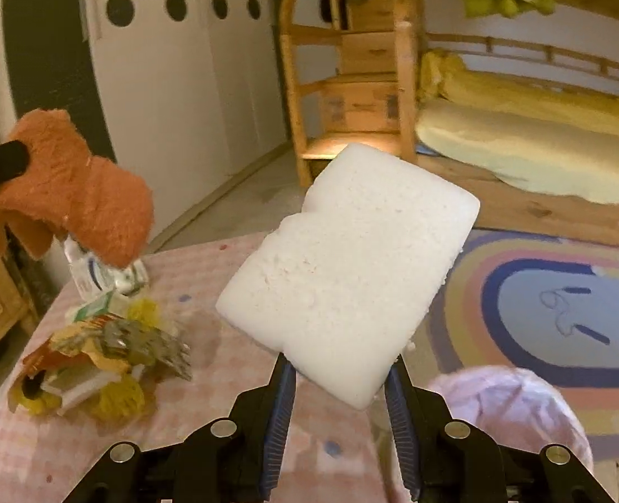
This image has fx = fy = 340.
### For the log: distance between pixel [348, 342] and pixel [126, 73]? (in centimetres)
They're about 153.5 centimetres apart.

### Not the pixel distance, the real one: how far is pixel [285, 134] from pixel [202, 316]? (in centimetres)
Around 235.4 centimetres, point to point.

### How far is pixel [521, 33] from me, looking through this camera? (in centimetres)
Looks like 174.3 centimetres.

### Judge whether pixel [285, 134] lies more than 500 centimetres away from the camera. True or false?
False

